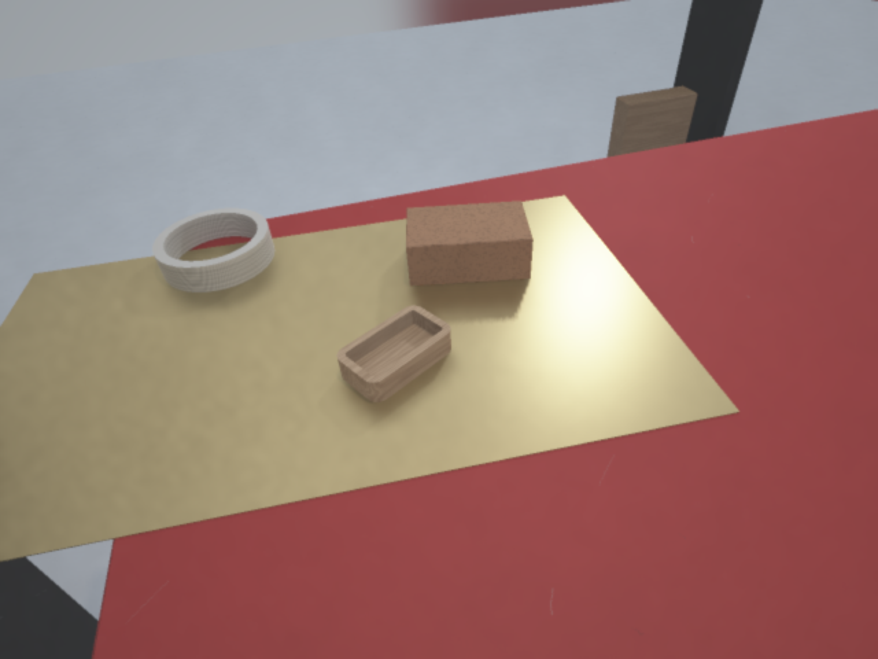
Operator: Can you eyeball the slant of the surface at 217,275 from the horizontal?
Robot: 90 degrees.
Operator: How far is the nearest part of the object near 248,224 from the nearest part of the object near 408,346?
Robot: 14.1 centimeters.
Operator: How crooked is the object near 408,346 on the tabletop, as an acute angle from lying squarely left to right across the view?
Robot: 45 degrees.
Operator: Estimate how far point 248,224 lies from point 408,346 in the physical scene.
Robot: 21.5 centimeters.
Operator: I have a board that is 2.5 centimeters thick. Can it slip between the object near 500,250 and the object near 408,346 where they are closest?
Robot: Yep.
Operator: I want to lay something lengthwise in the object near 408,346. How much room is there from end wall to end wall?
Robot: 6.0 centimeters.
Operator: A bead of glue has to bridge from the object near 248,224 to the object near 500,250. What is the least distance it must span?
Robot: 11.8 centimeters.
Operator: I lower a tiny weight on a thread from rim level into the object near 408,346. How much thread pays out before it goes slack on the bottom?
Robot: 1.2 centimeters.
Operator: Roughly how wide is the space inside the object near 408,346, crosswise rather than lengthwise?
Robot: 3.0 centimeters.
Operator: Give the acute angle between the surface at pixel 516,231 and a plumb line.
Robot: 90 degrees.
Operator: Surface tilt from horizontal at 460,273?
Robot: 90 degrees.
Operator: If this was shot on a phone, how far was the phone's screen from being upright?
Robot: 41 degrees.
